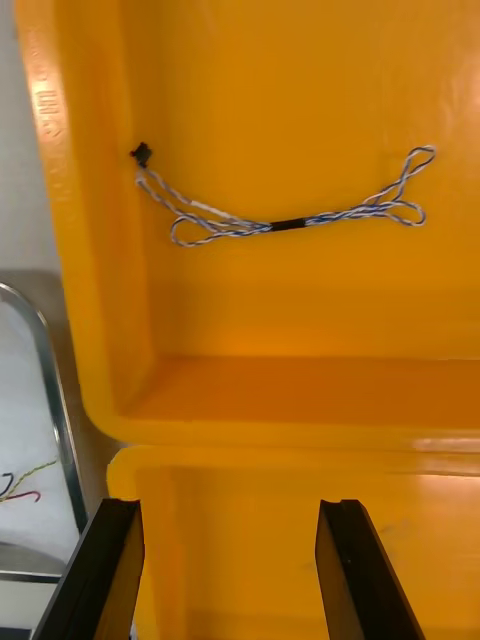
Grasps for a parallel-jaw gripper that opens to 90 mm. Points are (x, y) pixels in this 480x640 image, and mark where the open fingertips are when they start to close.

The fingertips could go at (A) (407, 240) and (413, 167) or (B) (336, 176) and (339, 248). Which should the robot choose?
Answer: B

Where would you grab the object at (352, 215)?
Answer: [[331, 262], [335, 162]]

